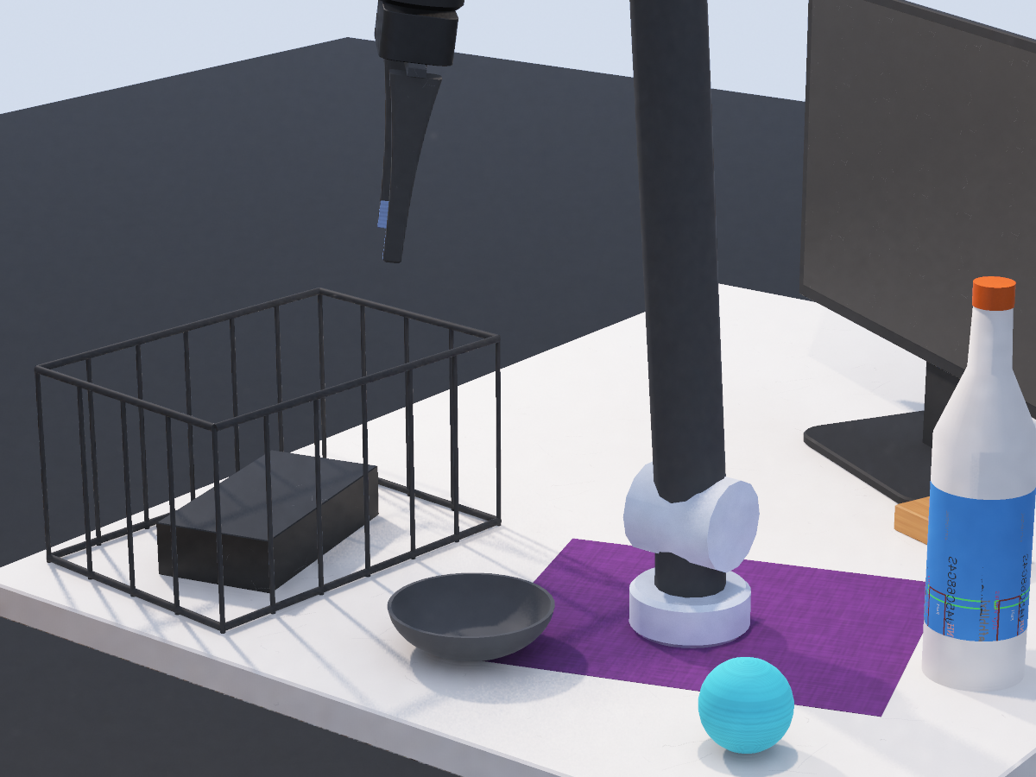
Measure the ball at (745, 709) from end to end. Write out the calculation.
Physical span ≈ 6.5 cm
Edges: (745, 657), (745, 753)
Apparent span = 753 - 657 = 96 px
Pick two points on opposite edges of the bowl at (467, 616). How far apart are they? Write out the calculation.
Physical span ≈ 12.5 cm
Edges: (390, 616), (551, 616)
Apparent span = 551 - 390 = 161 px
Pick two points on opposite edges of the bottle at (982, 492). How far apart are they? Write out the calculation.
Physical span ≈ 30.7 cm
Edges: (972, 691), (993, 276)
Apparent span = √((993 - 972)² + (691 - 276)²) = 416 px
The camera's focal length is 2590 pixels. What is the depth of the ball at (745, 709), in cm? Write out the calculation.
Distance from the camera = focal length × physical span / apparent span = 2590 × 6.5 / 96 = 175.4 cm
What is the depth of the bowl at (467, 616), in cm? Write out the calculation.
Distance from the camera = focal length × physical span / apparent span = 2590 × 12.5 / 161 = 201.1 cm
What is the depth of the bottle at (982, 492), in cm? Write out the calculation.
Distance from the camera = focal length × physical span / apparent span = 2590 × 30.7 / 416 = 191.1 cm
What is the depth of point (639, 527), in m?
1.98
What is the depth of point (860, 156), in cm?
241.8
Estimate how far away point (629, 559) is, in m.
2.15
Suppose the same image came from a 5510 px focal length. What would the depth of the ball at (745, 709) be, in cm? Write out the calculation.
Distance from the camera = focal length × physical span / apparent span = 5510 × 6.5 / 96 = 373.1 cm
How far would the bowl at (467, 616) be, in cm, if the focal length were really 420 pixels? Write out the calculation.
Distance from the camera = focal length × physical span / apparent span = 420 × 12.5 / 161 = 32.6 cm
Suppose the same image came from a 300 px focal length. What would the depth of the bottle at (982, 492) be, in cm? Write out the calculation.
Distance from the camera = focal length × physical span / apparent span = 300 × 30.7 / 416 = 22.1 cm
